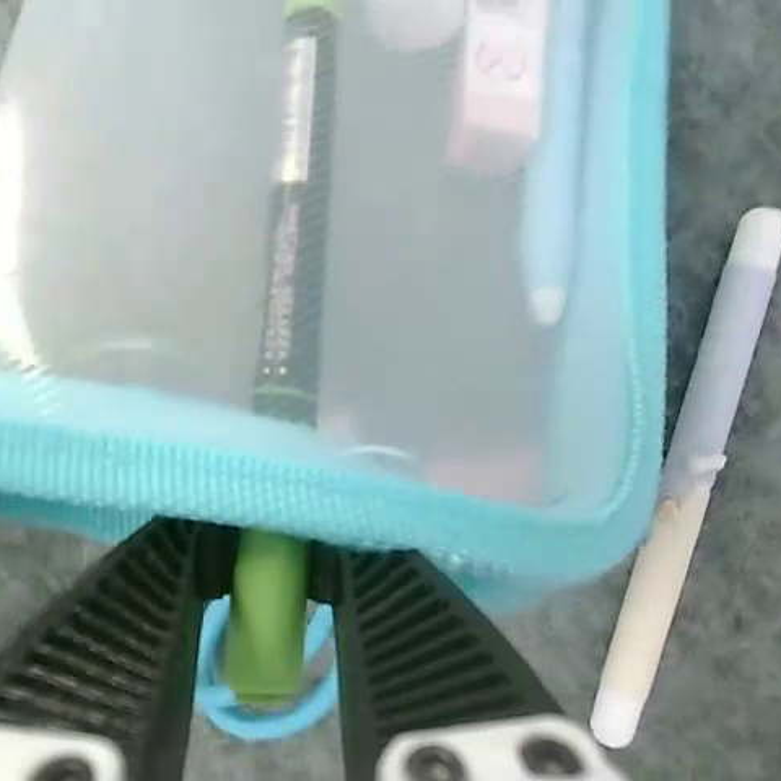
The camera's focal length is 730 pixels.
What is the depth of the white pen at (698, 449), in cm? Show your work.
True size ≈ 14.6 cm
Opposite edges: (610, 745), (770, 209)
Size in the image = √((770 − 610)² + (745 − 209)²) = 559 px
Distance = focal length × true size ÷ size in the image = 730 × 14.6 ÷ 559 = 19.1 cm
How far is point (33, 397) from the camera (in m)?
0.119
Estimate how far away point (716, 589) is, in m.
0.197
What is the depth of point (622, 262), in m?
0.151
